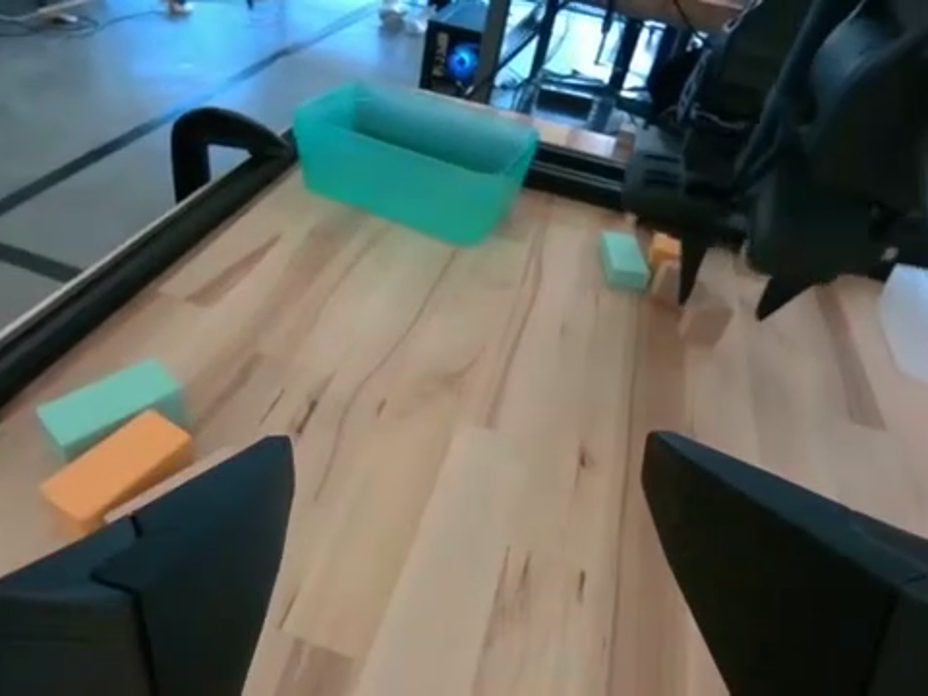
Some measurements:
To centre the orange block near (140, 455) in a zoomed-in view, which direction should the view window pan, right or left?
left

Relative to the orange block near (140, 455), which way, right or left in the camera view, is the gripper's sideways misalignment?
right

